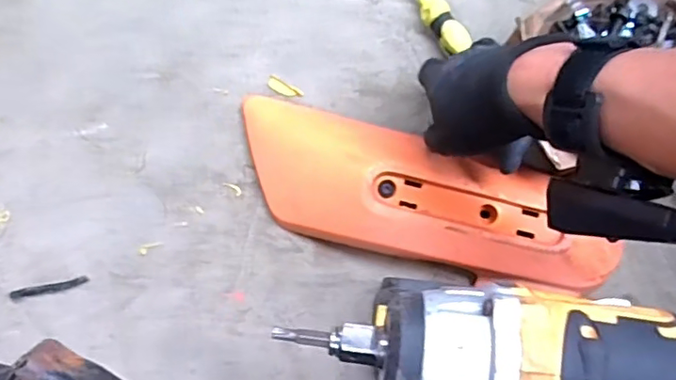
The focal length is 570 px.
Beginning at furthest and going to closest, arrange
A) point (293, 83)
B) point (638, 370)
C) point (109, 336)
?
point (293, 83) → point (109, 336) → point (638, 370)

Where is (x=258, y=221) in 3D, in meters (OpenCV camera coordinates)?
(-0.067, 0.027, 0.483)

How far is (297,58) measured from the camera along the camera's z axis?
50.9cm

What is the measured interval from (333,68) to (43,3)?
272mm

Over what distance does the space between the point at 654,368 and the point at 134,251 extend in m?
0.39

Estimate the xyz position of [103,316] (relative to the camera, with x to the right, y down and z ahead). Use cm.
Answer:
(-19.1, 10.3, 46.3)

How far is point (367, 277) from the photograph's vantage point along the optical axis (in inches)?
18.67

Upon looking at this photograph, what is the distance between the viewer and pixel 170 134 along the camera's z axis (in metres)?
0.50

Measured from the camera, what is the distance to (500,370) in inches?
8.22

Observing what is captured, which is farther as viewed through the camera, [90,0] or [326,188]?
[90,0]

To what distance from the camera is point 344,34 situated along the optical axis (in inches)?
20.29

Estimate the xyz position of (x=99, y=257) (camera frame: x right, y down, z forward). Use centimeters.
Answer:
(-19.8, 5.6, 47.3)

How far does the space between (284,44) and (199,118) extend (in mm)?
102

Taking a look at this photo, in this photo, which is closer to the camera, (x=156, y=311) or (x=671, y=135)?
(x=671, y=135)

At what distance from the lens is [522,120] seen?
0.31 metres

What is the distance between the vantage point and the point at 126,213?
479 mm

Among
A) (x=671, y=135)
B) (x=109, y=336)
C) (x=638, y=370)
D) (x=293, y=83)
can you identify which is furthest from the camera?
(x=293, y=83)

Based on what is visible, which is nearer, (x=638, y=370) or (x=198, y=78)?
(x=638, y=370)

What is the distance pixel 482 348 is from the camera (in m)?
0.21

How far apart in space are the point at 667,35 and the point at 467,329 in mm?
428

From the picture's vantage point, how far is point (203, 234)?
480 millimetres

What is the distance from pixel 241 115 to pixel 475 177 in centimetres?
20.6

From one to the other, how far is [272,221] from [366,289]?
98mm
